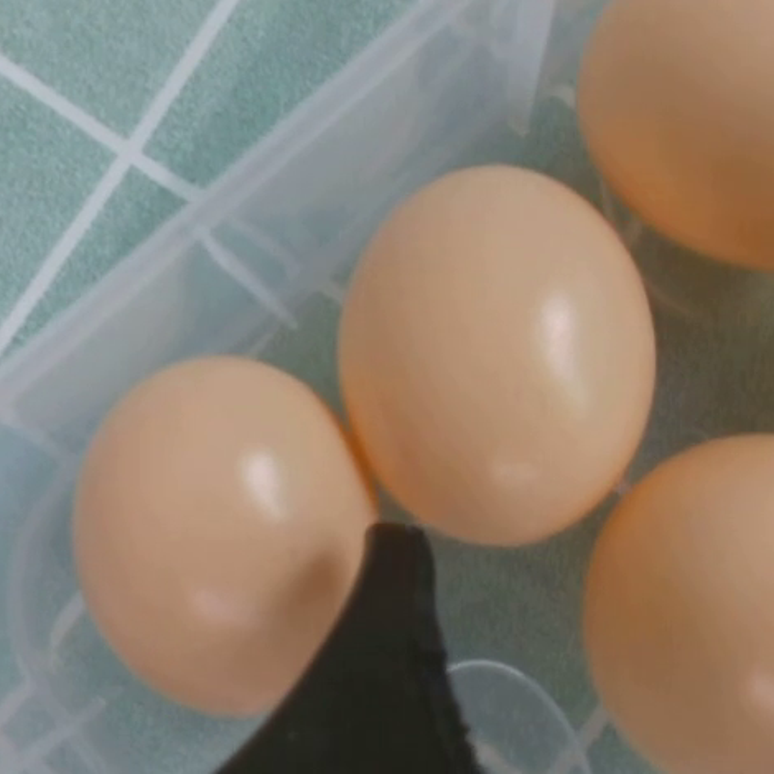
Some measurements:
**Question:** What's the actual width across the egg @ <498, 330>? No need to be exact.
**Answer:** about 4 cm

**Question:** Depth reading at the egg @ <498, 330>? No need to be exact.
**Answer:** about 13 cm

